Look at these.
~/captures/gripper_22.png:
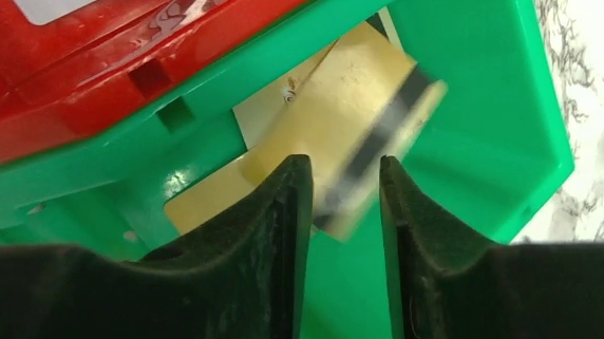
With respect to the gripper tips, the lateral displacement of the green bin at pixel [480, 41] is 0.053 m to the right.
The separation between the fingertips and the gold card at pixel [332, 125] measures 0.022 m.
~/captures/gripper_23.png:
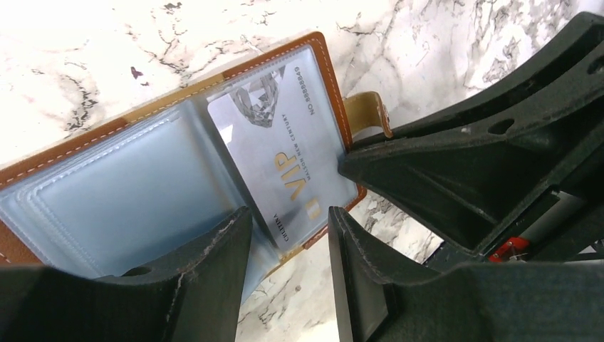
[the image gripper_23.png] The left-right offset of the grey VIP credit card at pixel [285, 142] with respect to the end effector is 0.002 m to the left.
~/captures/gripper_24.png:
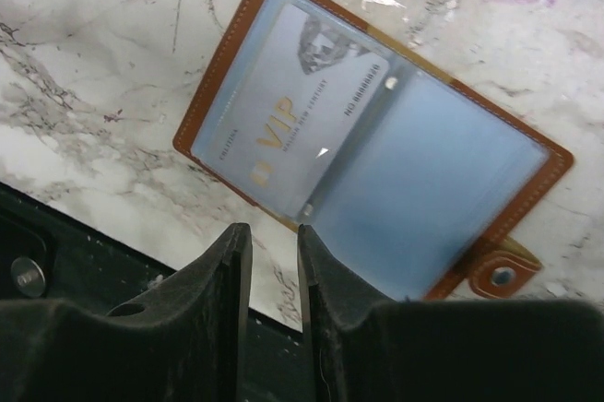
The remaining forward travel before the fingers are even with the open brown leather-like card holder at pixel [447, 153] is 0.037 m.
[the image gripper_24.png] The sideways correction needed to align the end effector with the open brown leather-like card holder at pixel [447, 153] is 0.073 m to the right.
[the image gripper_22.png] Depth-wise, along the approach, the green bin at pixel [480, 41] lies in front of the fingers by 0.056 m.
